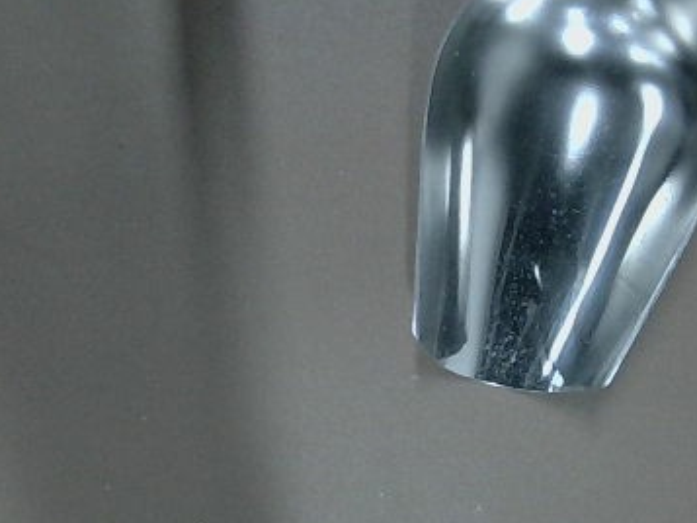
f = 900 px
[INFO] the point at (163, 404) camera range: 33 cm
[INFO] the point at (522, 211) z-depth: 30 cm
[INFO] measured depth of the metal scoop at pixel (573, 237): 30 cm
[INFO] point-to-point distance the point at (440, 350)–the metal scoop at pixel (573, 237): 6 cm
[INFO] measured depth of the point at (440, 350): 31 cm
[INFO] sensor-to-point at (432, 96) distance: 30 cm
[INFO] true distance the point at (446, 104) to the point at (82, 465): 18 cm
[INFO] distance from camera to the point at (82, 465): 33 cm
